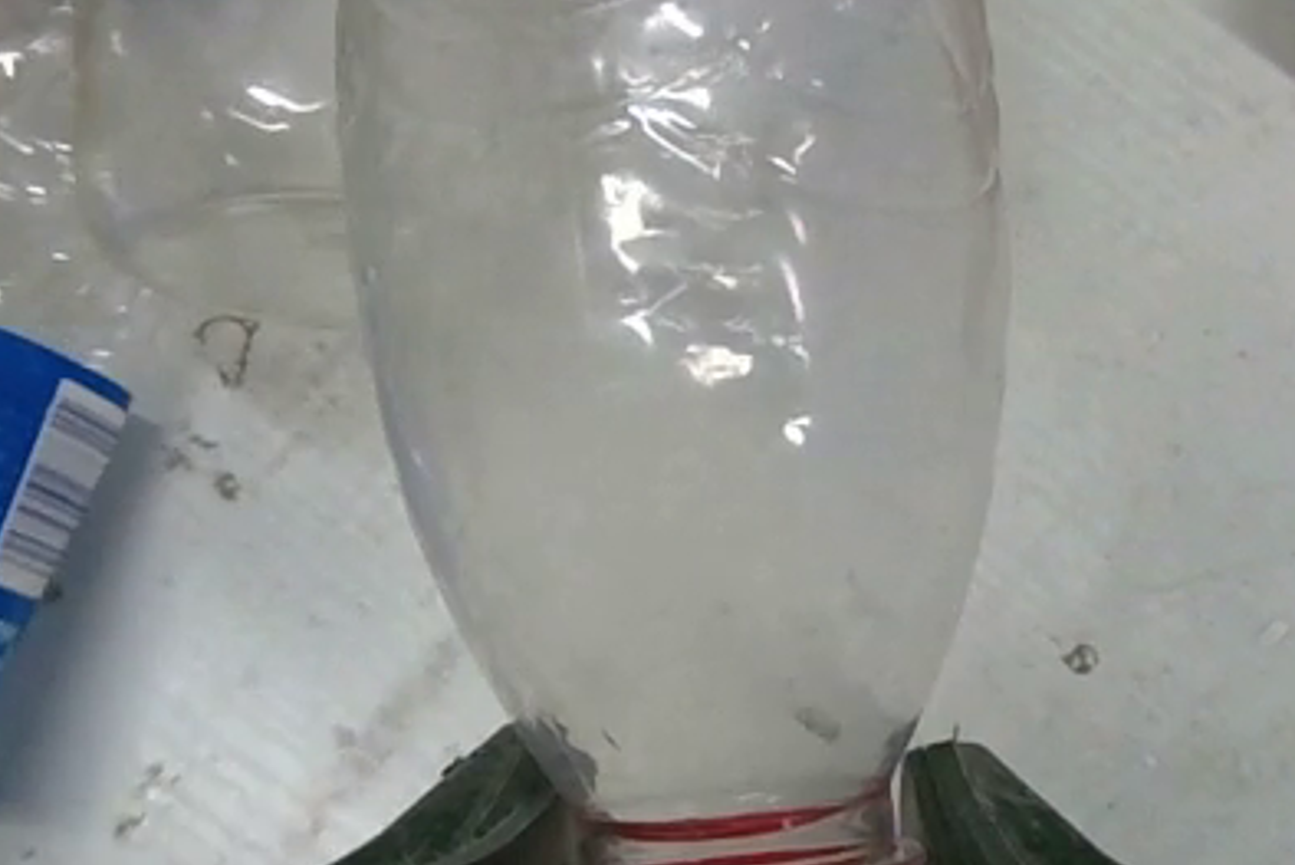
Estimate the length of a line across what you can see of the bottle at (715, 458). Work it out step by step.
Physical size: about 5.2 cm
Edge pixels: (400, 470), (991, 448)
Size in pixels = sqrt((991 - 400)^2 + (470 - 448)^2) = 591 px
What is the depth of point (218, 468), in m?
0.242
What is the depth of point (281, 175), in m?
0.248
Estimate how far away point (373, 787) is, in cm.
23.6
